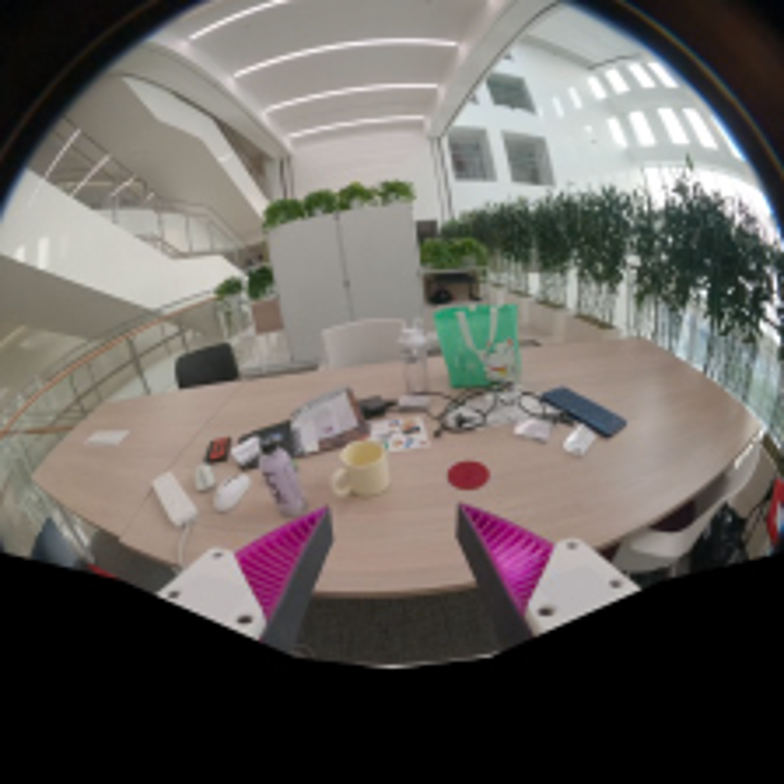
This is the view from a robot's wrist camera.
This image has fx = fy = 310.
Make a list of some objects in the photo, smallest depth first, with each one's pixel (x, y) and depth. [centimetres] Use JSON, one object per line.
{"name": "purple bottle", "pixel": [278, 470], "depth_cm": 52.3}
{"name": "white power strip", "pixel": [176, 505], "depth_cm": 55.4}
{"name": "yellow mug", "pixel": [365, 467], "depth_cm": 58.1}
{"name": "white computer mouse", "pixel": [229, 491], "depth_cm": 60.0}
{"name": "red round coaster", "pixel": [463, 474], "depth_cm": 63.8}
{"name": "sticker sheet", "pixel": [404, 432], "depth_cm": 82.1}
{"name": "clear plastic bottle", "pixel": [414, 341], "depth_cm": 91.8}
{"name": "green tote bag", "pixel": [477, 344], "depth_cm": 93.7}
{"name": "black cable", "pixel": [498, 390], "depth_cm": 93.7}
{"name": "white chair", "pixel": [369, 341], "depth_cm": 140.6}
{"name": "black chair", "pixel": [215, 365], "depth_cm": 166.6}

